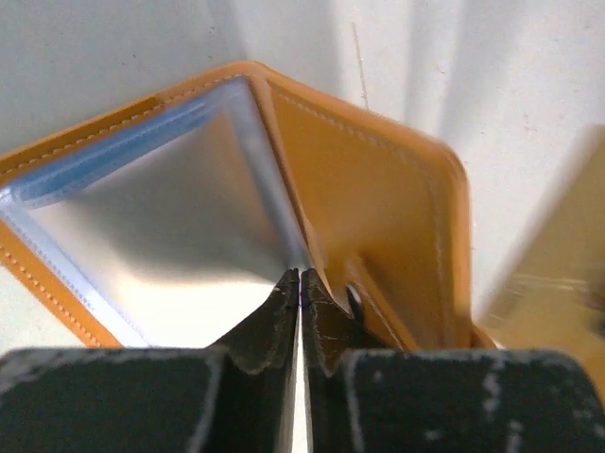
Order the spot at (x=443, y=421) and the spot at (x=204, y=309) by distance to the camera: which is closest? the spot at (x=443, y=421)
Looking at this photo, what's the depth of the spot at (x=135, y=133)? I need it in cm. around 11.0 cm
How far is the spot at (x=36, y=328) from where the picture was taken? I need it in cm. around 13.0 cm
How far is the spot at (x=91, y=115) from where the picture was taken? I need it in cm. around 10.4 cm
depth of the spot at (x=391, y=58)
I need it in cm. around 12.5 cm
